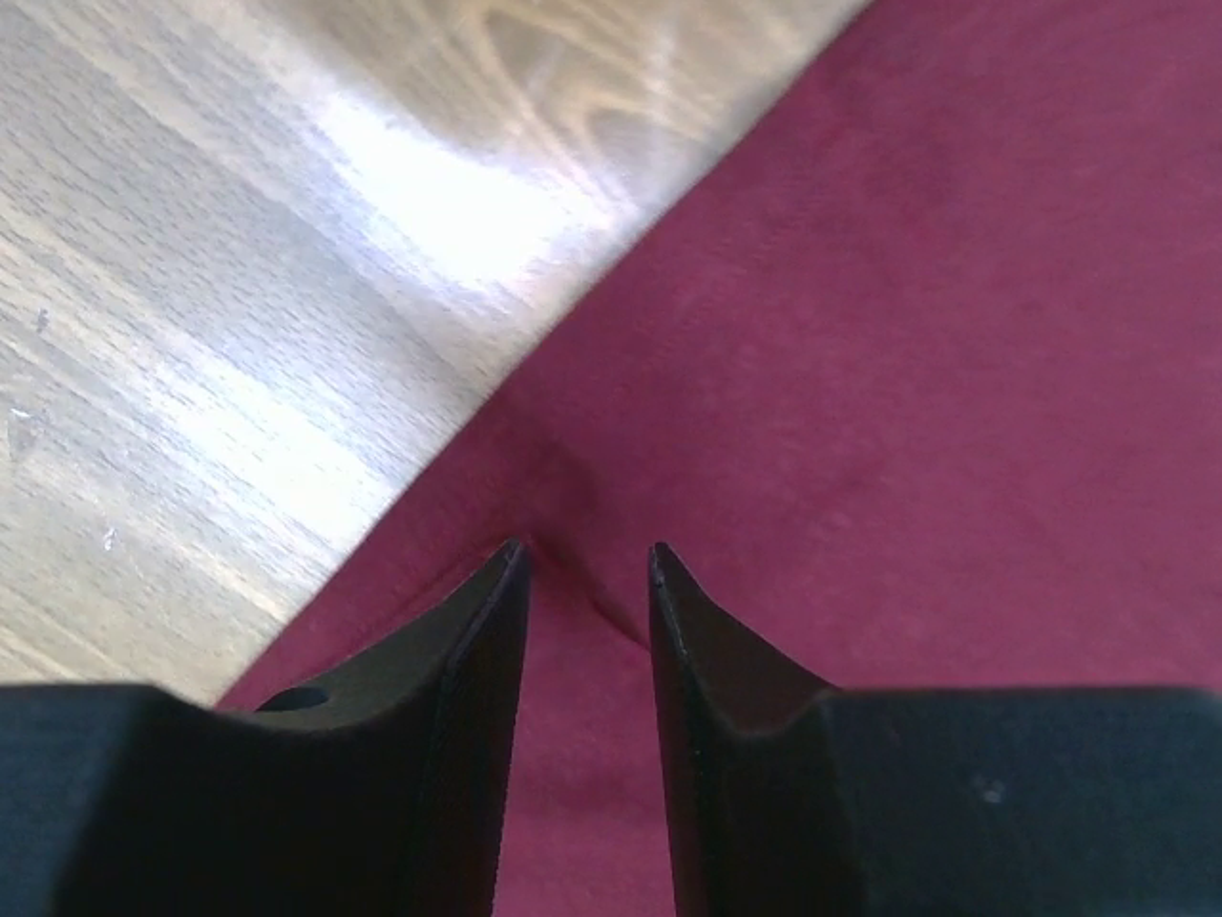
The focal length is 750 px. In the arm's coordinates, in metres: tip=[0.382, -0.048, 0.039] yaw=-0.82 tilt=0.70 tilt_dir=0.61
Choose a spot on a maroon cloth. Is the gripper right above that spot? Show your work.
Maroon cloth: pixel (902, 377)
Where the gripper would land: (576, 531)
Error right in the picture ≈ 0.075 m
Error up in the picture ≈ 0.034 m
Picture right, in the arm's axes = (cos(yaw), sin(yaw)) = (cos(-0.82), sin(-0.82)) = (0.682, -0.731)
Picture up, in the arm's axes = (-sin(yaw), cos(yaw)) = (0.731, 0.682)
Move = error right × picture right + error up × picture up = 0.075 × (0.682, -0.731) + 0.034 × (0.731, 0.682) = (0.076, -0.032) m
Target = tip + move = (0.382, -0.048) + (0.076, -0.032) = (0.458, -0.080) m
Distance to move = √(0.076² + (-0.032)²) = 0.082 m
Lined up (within 0.02 m)? 0.082 ≥ 0.02, so no
